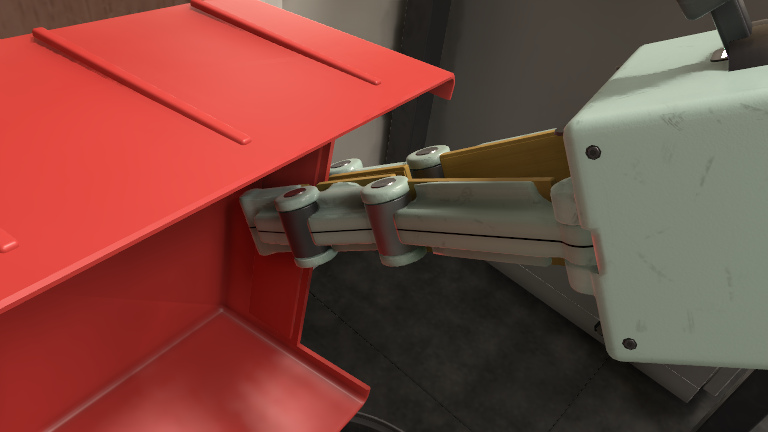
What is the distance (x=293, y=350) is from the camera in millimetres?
373

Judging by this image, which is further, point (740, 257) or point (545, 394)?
point (545, 394)

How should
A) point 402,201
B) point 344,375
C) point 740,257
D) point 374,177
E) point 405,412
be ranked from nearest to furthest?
1. point 740,257
2. point 402,201
3. point 374,177
4. point 344,375
5. point 405,412

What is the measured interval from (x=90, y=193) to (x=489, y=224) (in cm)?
13.0

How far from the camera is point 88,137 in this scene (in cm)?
16.3

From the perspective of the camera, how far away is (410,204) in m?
0.260

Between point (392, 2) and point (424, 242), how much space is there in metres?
0.613

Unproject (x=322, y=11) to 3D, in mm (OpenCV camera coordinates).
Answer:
(-68, -227, 713)

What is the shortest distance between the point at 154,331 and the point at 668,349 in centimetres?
25.8

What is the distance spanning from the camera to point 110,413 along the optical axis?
31.9 centimetres

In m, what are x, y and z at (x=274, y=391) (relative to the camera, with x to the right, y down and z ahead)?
(-0.060, 0.096, 0.350)

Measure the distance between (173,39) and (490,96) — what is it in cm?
68.8

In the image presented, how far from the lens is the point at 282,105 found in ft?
0.649

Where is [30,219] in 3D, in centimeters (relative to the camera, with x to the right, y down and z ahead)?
(-7.3, 0.1, 13.3)

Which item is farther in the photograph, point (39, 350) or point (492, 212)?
point (39, 350)

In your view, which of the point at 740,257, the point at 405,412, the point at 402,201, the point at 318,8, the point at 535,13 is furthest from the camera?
the point at 405,412

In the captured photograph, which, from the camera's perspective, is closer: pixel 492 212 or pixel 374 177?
pixel 492 212

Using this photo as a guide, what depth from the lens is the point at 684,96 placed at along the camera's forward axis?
0.171 m

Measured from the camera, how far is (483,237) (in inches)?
8.99

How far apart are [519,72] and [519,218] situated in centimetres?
64.5

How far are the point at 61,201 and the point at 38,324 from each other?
15.8 cm

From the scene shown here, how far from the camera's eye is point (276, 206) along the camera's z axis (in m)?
0.292

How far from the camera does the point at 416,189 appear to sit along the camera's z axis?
0.258 metres
